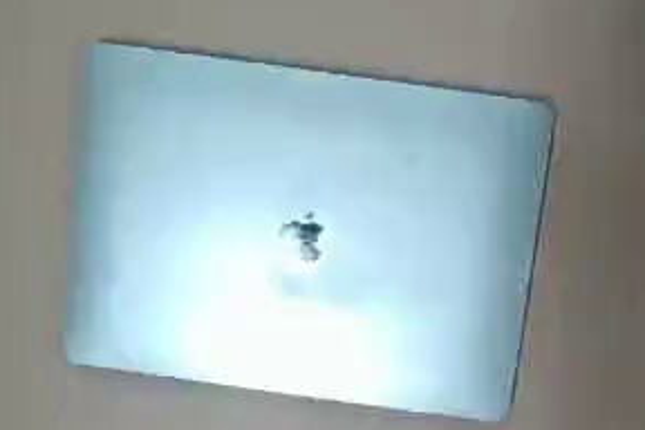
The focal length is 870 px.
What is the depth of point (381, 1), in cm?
56.0
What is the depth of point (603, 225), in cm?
57.6
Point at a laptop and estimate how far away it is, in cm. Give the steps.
Position in the image: (384, 298)
Edge pixels: (76, 200), (533, 263)
Size in the image = sqrt((533 - 76)^2 + (263 - 200)^2) = 461 px
True size: about 30.8 cm
Depth = focal length * true size / size in the image = 870 * 30.8 / 461 = 58.1 cm
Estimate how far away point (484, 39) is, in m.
0.56
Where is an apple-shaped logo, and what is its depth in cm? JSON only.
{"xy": [303, 236], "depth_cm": 58.0}
